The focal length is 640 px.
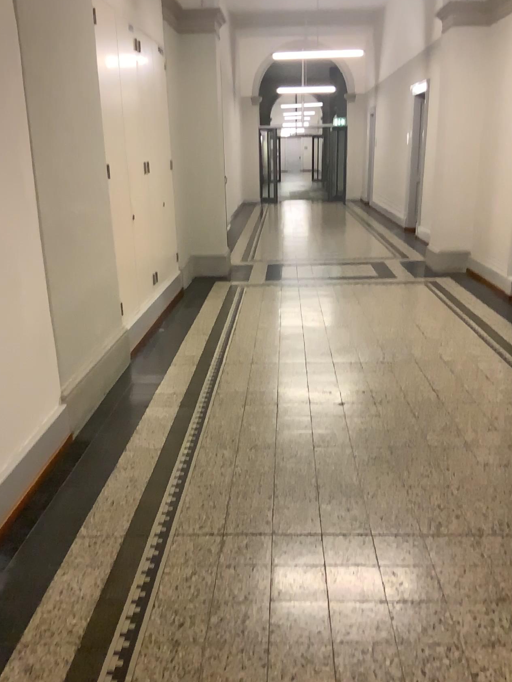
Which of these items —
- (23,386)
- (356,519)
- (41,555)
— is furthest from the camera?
(23,386)

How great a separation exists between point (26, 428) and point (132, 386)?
4.94ft

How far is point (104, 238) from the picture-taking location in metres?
4.39

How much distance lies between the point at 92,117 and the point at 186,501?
2.59 m

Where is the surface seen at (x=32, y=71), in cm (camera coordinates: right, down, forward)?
(-107, -130, 313)

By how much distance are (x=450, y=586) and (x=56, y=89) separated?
3100 millimetres

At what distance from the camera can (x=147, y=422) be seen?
385cm

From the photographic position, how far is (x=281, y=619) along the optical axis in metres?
2.15

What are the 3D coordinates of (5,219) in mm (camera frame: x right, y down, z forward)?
(-1077, -520, 2786)

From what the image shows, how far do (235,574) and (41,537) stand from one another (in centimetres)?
85

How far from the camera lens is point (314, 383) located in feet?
14.5

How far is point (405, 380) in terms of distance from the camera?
441 cm

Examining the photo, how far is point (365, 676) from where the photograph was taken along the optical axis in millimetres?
1905

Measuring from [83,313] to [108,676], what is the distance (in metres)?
2.44

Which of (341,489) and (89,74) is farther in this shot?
(89,74)

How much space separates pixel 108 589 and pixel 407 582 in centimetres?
109

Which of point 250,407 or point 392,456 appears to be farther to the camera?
point 250,407

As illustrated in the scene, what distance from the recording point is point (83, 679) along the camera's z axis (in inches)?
75.7

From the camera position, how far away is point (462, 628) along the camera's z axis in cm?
209

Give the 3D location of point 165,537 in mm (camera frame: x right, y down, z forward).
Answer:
(-371, 811, 2649)

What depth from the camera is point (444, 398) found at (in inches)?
161

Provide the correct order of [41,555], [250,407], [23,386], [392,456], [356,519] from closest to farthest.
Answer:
[41,555]
[356,519]
[23,386]
[392,456]
[250,407]
